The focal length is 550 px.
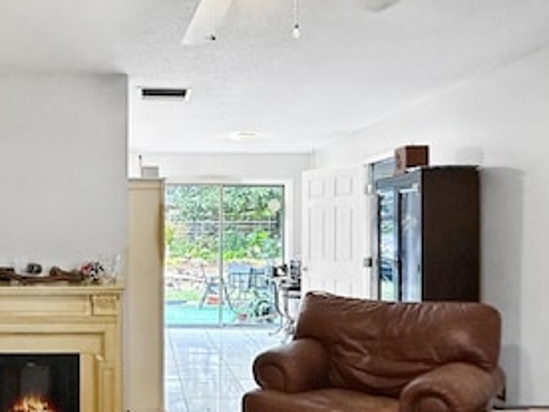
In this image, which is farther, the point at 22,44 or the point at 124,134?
the point at 124,134

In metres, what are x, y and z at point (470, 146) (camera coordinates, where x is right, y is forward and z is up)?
(1.29, 4.32, 0.39)

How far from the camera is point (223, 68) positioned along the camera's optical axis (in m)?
3.66

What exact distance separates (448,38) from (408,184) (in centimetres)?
105

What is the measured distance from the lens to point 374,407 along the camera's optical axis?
2872 millimetres

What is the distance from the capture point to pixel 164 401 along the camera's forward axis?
12.8 ft

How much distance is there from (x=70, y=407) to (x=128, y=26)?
7.40 feet

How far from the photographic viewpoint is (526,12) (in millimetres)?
3103

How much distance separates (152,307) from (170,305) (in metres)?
4.55

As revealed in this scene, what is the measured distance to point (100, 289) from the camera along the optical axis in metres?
3.18

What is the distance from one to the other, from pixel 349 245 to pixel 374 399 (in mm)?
2562

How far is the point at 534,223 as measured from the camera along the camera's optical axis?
370cm

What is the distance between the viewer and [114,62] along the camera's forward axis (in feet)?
10.8

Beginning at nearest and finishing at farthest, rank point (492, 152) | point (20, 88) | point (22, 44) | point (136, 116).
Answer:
point (22, 44) < point (20, 88) < point (492, 152) < point (136, 116)

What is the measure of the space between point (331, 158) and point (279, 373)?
14.9 feet

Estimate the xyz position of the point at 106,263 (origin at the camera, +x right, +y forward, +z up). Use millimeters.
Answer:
(-1144, 3526, -391)

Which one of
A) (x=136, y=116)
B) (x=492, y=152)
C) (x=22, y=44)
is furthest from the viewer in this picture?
(x=136, y=116)

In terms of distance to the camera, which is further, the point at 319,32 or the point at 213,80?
the point at 213,80

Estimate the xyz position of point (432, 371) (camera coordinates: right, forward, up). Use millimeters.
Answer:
(769, 3041, -865)

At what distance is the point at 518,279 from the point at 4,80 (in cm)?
352

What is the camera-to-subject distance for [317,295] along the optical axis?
11.9 feet

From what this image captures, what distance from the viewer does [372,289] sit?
16.7 feet

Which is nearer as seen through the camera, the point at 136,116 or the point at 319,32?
the point at 319,32
